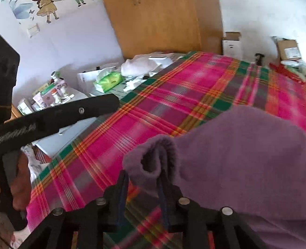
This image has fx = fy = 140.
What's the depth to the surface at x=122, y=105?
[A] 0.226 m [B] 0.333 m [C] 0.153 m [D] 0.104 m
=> [B] 0.333 m
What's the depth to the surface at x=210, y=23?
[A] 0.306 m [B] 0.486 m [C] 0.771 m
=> [C] 0.771 m
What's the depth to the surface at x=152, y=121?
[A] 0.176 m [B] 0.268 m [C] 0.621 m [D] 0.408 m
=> [B] 0.268 m
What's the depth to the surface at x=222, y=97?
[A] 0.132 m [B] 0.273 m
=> [B] 0.273 m
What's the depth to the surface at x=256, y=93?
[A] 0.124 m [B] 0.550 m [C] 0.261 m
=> [C] 0.261 m
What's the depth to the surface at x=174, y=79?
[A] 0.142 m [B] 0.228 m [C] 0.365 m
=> [C] 0.365 m
